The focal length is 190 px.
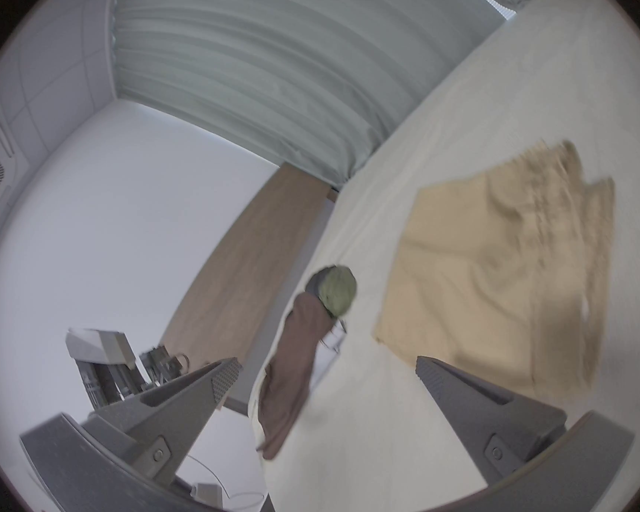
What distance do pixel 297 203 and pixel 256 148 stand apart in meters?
0.551

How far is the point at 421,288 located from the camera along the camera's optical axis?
18.3cm

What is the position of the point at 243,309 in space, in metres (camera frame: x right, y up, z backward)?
(-0.368, -0.252, -0.872)

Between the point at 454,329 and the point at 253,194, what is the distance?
128.8 centimetres

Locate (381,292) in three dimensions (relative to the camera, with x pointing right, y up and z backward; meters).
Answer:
(0.107, -0.063, -0.323)

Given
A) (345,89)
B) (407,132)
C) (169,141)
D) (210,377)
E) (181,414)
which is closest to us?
(181,414)

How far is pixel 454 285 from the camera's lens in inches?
6.15

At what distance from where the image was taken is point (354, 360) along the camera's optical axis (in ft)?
0.948

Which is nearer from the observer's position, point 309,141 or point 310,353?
point 310,353

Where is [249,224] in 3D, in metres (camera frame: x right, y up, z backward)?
(-0.401, 0.180, -1.054)

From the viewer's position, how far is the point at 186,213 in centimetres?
98.5

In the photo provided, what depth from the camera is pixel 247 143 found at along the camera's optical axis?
125.2cm

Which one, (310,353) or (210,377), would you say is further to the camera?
(310,353)

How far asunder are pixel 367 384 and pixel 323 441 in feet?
0.423

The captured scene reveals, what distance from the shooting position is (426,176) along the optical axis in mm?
366

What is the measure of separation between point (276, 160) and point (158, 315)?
4.019ft

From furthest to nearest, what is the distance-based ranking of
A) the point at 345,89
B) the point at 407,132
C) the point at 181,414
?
the point at 345,89, the point at 407,132, the point at 181,414

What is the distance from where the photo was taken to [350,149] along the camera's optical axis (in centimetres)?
110.8

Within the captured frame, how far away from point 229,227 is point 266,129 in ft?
2.369

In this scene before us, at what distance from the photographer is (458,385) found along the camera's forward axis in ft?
0.186

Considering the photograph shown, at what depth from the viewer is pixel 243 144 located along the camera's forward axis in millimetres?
1273

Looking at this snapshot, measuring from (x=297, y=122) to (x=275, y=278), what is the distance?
96.2cm

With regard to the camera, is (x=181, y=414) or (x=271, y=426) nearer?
(x=181, y=414)
